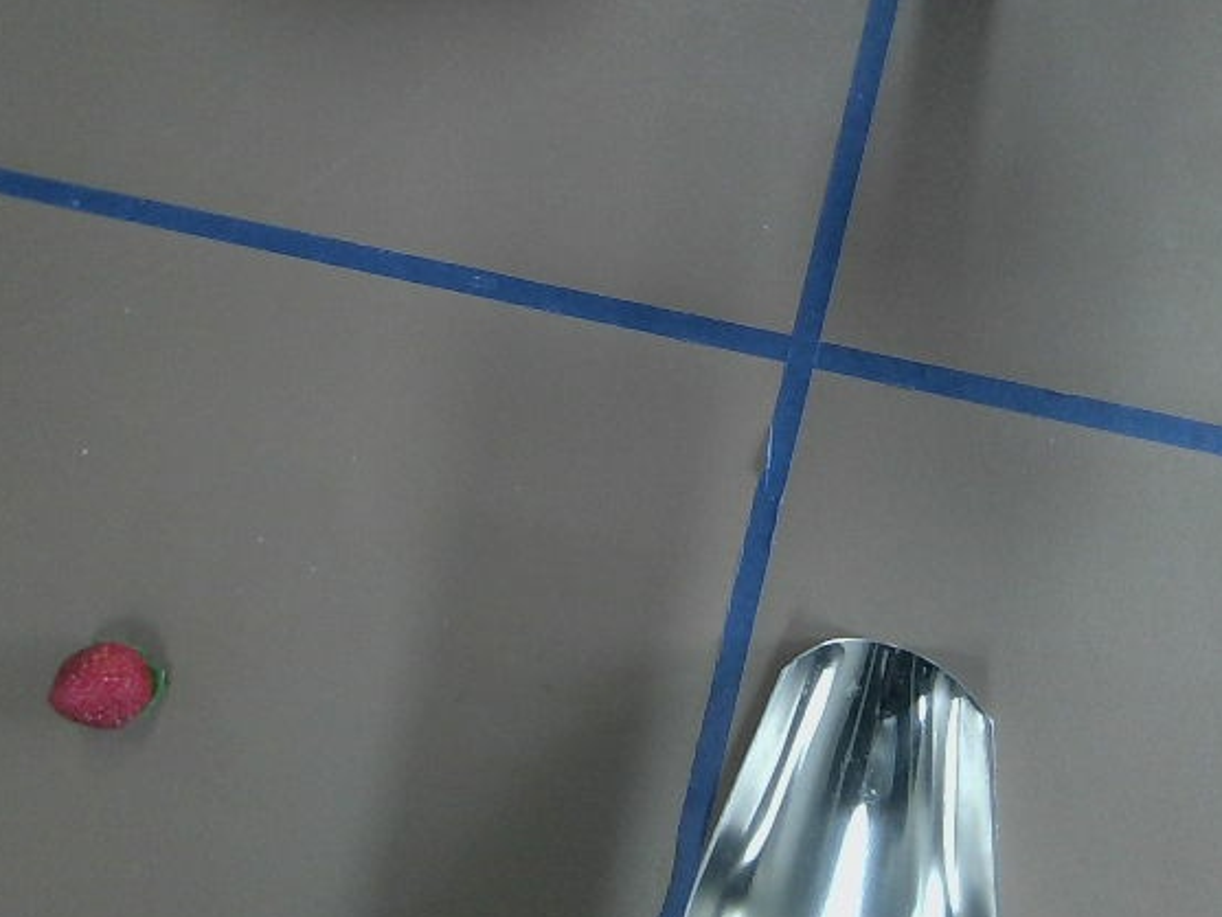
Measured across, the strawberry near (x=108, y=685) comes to 3 cm.
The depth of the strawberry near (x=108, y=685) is 36 cm.
